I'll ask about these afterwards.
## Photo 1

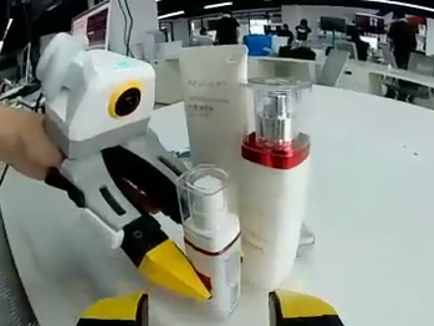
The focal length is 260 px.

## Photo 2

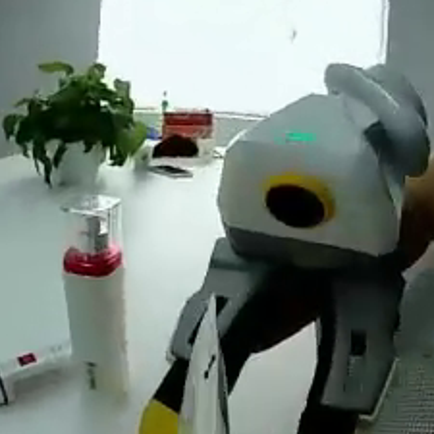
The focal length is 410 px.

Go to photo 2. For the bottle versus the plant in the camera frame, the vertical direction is down.
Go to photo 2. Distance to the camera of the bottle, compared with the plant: closer.
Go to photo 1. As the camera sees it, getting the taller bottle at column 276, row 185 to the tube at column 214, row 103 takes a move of 0.036 m to the left, 0.056 m up and 0.024 m forward.
